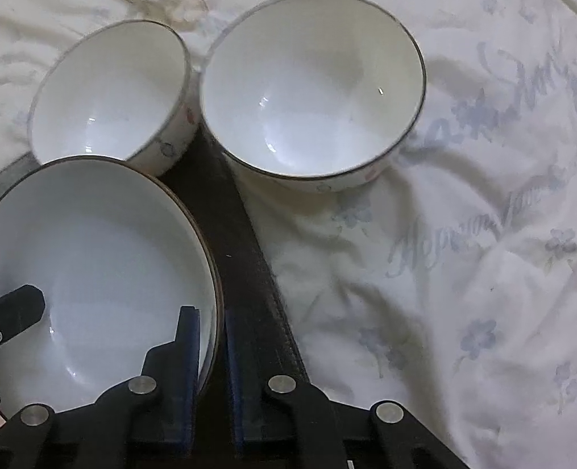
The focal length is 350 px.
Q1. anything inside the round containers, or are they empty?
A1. they look empty

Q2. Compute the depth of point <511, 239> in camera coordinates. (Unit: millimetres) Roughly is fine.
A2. 170

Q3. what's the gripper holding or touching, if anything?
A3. Its fingers are on either side of the rim of the white cup at left, but it isn't clear whether they've closed on it.

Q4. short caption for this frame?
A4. White round cups on a floral cloth

